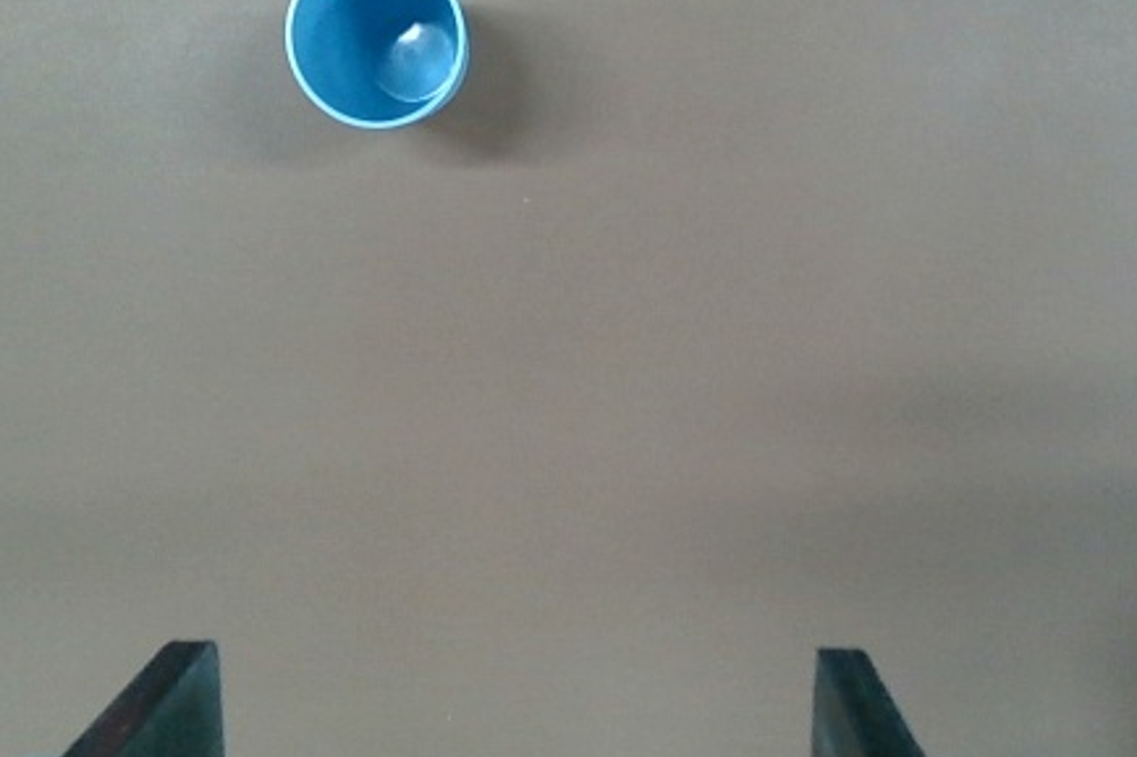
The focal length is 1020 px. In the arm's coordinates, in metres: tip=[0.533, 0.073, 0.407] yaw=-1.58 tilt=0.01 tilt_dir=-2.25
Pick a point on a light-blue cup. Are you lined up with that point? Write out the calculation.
Light-blue cup: at (373, 24)
Going straight down, the gripper lands at: (559, 322)
Error right in the image ≈ -0.093 m
Error up in the image ≈ 0.160 m
Image right, in the arm's axes = (cos(yaw), sin(yaw)) = (cos(-1.58), sin(-1.58)) = (-0.009, -1.000)
Image up, in the arm's axes = (-sin(yaw), cos(yaw)) = (1.000, -0.009)
Move = error right × image right + error up × image up = -0.093 × (-0.009, -1.000) + 0.160 × (1.000, -0.009) = (0.161, 0.092) m
New position = tip + move = (0.533, 0.073) + (0.161, 0.092) = (0.694, 0.165) m
Distance to move = √(0.161² + 0.092²) = 0.185 m
Lined up (within 0.02 m)? 0.185 ≥ 0.02, so no
